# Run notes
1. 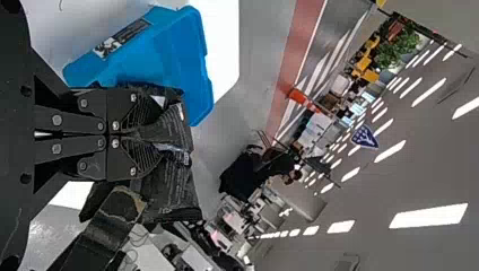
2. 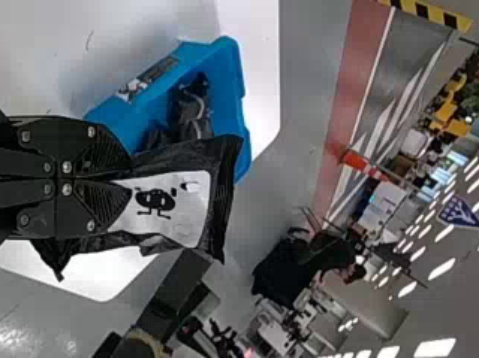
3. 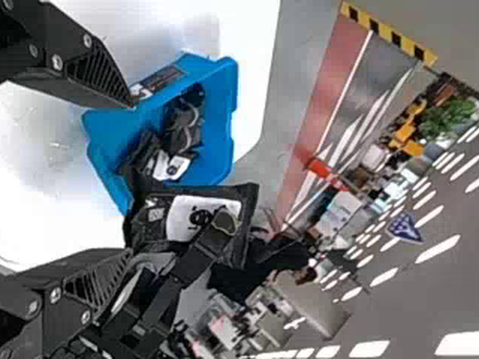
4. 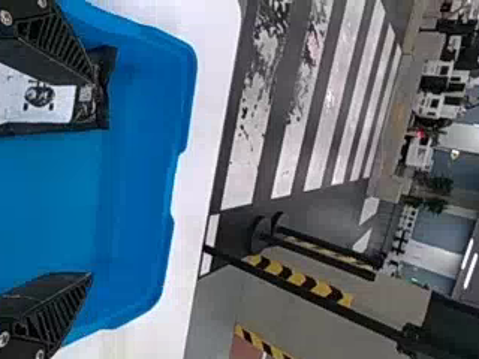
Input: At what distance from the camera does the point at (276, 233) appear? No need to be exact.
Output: 3.0 m
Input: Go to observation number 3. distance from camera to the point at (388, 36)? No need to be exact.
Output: 2.3 m
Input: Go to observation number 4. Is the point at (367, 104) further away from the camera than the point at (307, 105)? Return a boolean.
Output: true
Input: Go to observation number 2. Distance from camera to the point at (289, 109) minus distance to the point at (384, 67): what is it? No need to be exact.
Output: -1.4 m
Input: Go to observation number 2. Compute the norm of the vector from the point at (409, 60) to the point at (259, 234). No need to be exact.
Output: 3.5 m
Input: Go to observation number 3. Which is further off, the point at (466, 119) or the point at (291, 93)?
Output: the point at (466, 119)
